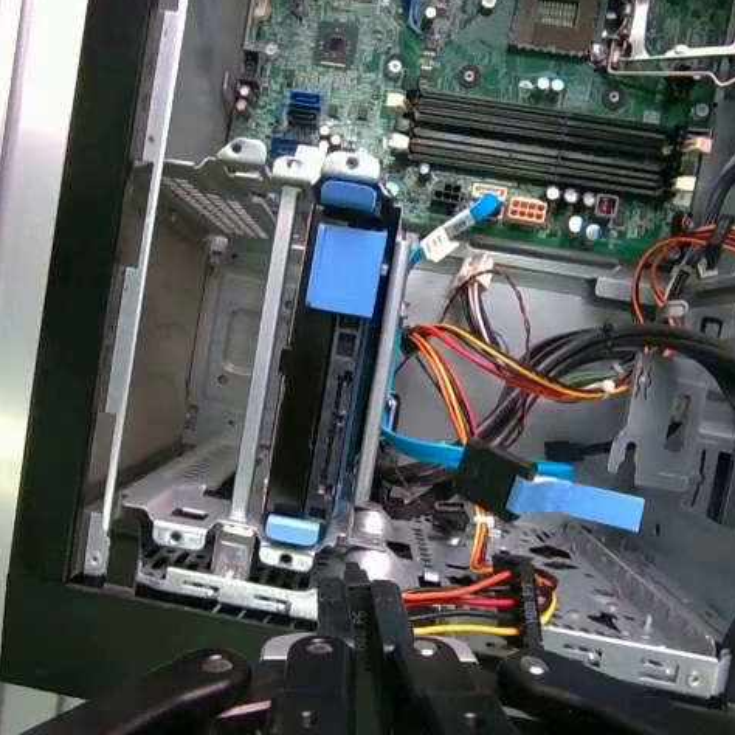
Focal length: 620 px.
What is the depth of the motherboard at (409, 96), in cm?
31.5
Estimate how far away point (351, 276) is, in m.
0.191
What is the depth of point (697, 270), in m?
0.305
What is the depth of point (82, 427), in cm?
18.3
